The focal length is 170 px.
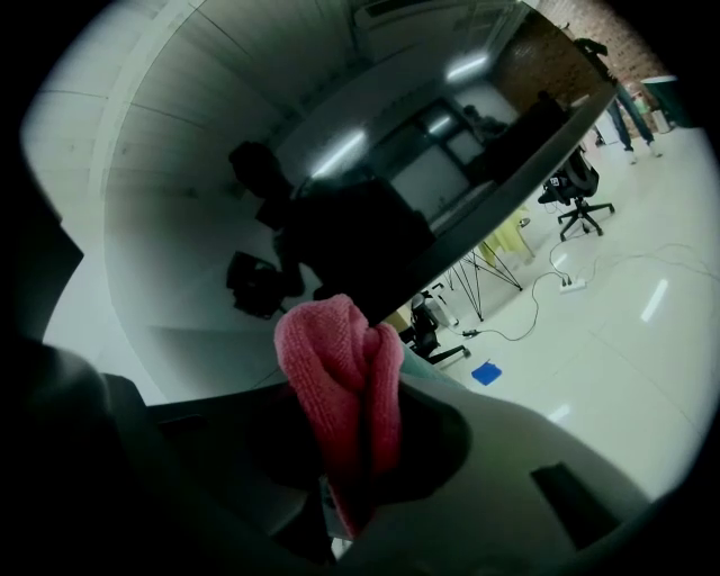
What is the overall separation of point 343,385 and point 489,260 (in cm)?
201.3

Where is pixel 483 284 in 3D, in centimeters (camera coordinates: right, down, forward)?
(123.7, -3.4, 152.2)

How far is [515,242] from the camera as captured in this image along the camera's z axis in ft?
4.16

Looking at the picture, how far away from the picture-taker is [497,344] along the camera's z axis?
0.98 m

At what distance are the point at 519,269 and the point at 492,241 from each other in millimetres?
425

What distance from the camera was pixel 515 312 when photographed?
1059 millimetres

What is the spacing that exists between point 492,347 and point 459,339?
12.09 inches

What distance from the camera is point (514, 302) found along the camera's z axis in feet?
3.73

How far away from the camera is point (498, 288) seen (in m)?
1.41

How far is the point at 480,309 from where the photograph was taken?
1.38m

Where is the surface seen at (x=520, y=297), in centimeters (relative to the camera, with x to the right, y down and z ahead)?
(132.6, 8.5, 112.0)

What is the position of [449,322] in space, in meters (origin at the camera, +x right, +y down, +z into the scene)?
(0.851, 0.339, 1.530)

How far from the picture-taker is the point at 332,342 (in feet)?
0.23

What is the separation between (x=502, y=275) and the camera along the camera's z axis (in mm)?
1460

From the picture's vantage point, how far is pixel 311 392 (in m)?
0.06
